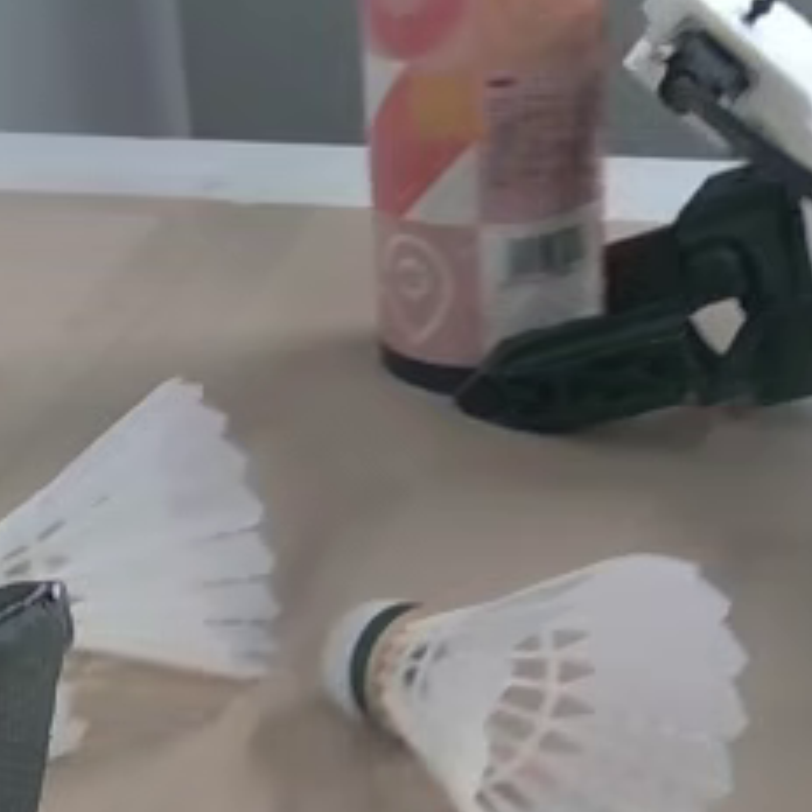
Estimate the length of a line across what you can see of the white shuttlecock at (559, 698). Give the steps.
True size ≈ 6.1 cm
Endpoints: (455, 799), (695, 569)
Size in pixels = √((695 - 455)² + (799 - 569)²) = 332 px
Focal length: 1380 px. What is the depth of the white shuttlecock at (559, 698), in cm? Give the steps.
Depth = focal length · true size / size in pixels = 1380 · 6.1 / 332 = 25.4 cm
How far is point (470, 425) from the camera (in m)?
0.411
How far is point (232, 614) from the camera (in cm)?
29.7
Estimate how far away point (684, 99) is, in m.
0.359
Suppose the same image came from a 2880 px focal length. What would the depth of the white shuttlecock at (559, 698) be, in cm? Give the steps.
Depth = focal length · true size / size in pixels = 2880 · 6.1 / 332 = 52.9 cm
